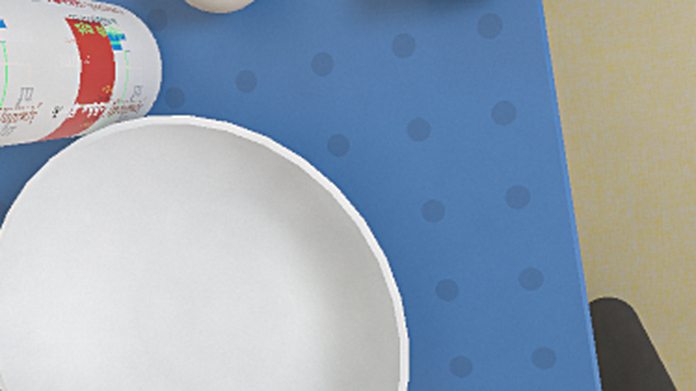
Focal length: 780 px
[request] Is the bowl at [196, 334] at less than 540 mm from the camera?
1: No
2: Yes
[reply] 2
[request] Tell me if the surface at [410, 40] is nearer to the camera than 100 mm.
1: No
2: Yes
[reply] 1
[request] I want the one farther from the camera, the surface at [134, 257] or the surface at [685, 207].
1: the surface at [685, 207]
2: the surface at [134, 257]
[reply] 1
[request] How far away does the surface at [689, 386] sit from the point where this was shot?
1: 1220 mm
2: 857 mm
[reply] 1
